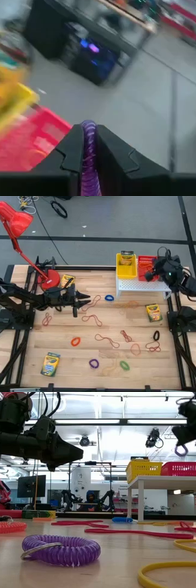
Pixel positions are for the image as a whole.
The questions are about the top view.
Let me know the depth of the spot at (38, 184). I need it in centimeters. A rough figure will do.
3 cm
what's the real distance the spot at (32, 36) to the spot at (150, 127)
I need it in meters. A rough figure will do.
1.77 m
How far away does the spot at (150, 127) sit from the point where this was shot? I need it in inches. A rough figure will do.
90 in
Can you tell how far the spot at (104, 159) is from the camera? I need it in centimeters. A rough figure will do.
8 cm
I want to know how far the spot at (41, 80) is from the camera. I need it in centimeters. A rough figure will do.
197 cm
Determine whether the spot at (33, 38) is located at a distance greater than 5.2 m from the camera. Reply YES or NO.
NO
